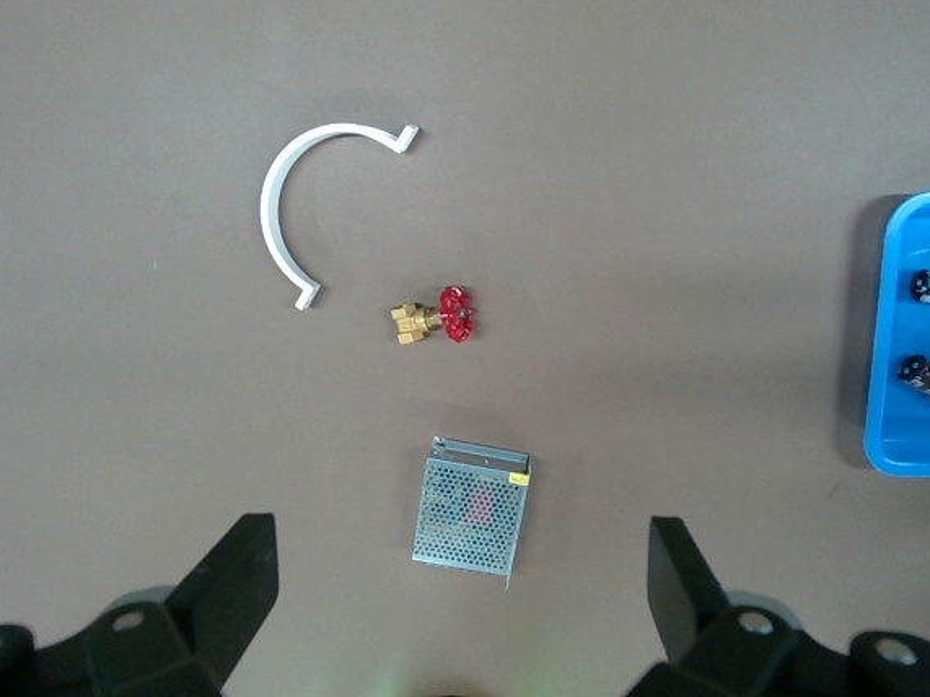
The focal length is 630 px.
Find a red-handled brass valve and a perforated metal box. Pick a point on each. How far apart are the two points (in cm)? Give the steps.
Red-handled brass valve: at (416, 321), depth: about 58.7 cm
Perforated metal box: at (476, 484), depth: about 60.4 cm
Offset across the image: about 16.5 cm
Depth offset = 60.4 - 58.7 = 1.7 cm
Straight-line distance = sqrt(offset across the image^2 + depth offset^2) = sqrt(16.5^2 + 1.7^2) = 16.6 cm
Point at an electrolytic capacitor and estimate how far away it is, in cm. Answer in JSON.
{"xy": [917, 372], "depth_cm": 57.7}
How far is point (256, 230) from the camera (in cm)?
60.1
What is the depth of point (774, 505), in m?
0.63
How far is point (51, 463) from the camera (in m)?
0.65
